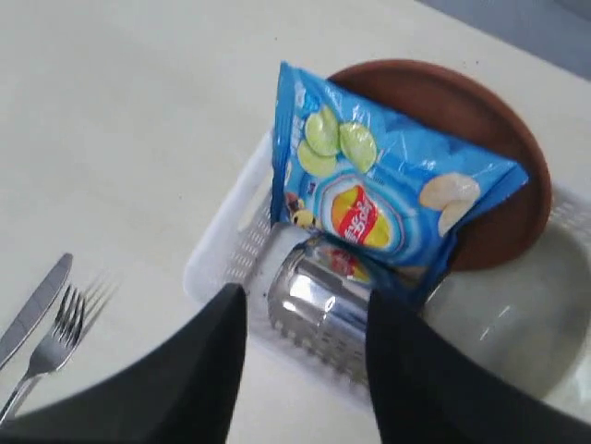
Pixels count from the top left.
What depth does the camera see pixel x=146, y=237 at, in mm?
348 millimetres
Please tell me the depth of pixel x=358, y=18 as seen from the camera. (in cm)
37.0 centimetres
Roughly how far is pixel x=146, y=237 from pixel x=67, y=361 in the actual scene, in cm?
10.3 centimetres
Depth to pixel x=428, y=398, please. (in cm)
7.0 centimetres
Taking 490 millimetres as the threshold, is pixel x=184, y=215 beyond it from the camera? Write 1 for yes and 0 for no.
0
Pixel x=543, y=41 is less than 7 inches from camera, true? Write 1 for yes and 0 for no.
0
